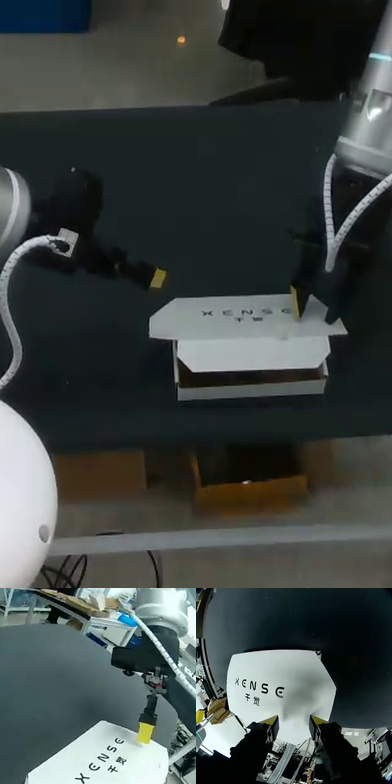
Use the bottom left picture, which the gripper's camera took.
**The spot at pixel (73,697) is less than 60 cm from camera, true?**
Yep.

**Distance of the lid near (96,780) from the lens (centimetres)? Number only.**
22.3

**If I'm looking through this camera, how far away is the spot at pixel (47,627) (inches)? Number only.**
29.3

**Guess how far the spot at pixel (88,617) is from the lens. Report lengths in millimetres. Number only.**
1408

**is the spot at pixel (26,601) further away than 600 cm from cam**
Nope.

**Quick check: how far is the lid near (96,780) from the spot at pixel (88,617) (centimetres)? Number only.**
137.8

